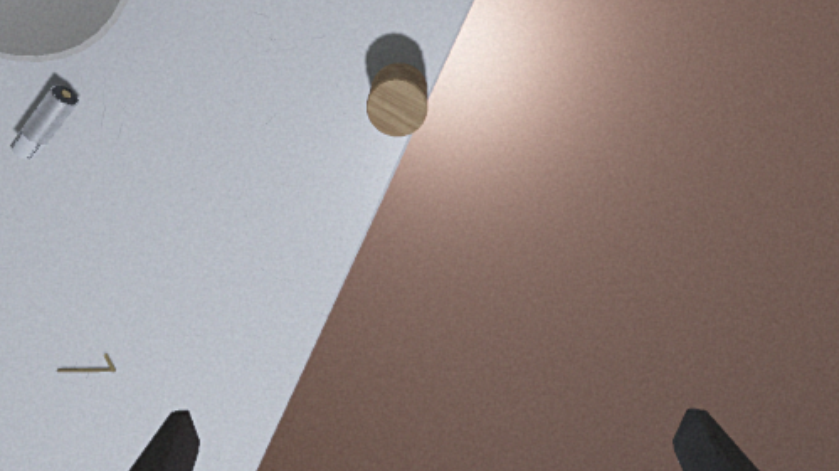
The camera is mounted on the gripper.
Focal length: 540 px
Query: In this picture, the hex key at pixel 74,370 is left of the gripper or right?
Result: Left.
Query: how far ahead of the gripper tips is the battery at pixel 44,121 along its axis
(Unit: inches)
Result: Around 8.0 in.
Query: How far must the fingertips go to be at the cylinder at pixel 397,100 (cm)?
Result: Around 18.0 cm.
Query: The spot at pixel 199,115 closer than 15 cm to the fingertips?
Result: No.
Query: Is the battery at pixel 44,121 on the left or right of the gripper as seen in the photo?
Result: Left.
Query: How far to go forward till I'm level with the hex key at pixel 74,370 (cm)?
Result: Around 21.2 cm.
